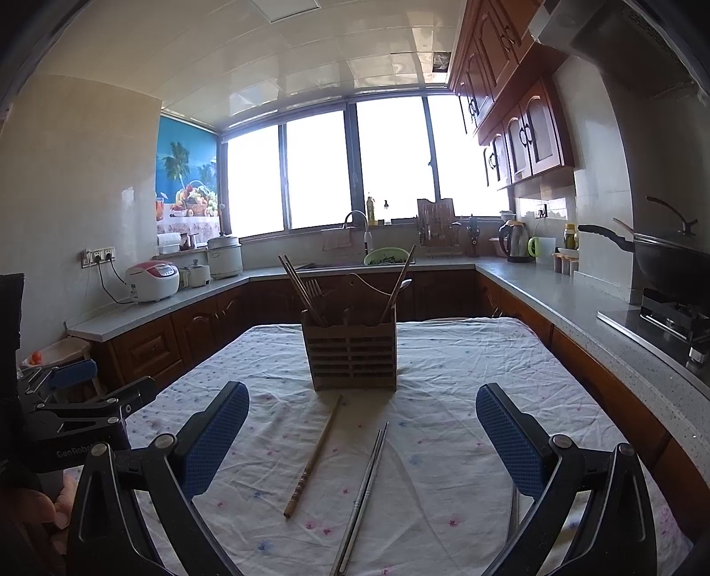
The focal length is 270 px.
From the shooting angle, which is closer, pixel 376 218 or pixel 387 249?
pixel 387 249

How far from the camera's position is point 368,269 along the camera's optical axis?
1.572 metres

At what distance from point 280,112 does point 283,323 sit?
78.37 inches

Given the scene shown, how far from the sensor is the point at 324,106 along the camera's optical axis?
1988mm

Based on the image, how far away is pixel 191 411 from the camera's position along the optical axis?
37.7 cm

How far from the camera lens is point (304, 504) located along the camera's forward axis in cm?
22.2

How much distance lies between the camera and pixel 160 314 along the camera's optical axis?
99.2 centimetres

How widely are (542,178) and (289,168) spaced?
2.079 meters

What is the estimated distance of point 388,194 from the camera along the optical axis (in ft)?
7.035

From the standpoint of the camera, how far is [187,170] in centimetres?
180.8

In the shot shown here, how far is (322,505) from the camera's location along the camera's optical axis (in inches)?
8.70

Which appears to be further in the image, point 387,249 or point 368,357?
point 387,249

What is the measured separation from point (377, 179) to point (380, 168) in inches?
4.23

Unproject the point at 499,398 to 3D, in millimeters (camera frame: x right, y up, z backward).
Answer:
(53, -36, -91)

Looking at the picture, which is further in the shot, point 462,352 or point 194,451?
point 462,352

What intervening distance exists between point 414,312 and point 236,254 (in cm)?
131.8

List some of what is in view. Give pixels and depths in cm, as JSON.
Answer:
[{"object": "slatted wooden utensil holder", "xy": [353, 357], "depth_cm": 43.1}, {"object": "metal fork", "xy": [513, 514], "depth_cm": 17.1}, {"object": "wooden chopstick", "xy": [314, 457], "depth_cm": 29.2}]

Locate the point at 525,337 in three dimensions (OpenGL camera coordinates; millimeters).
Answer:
(386, -78, -557)
